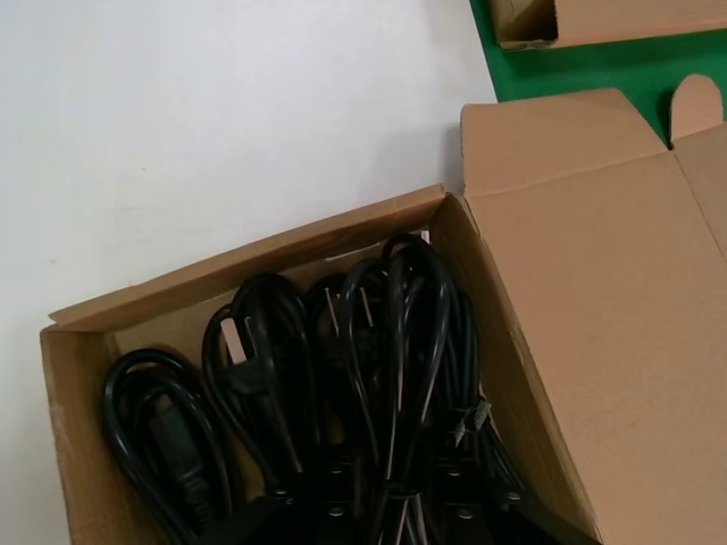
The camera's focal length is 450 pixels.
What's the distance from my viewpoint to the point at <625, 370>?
about 8.5 in
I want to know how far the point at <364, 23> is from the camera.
about 10.4 in
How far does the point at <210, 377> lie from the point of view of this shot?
about 8.1 in
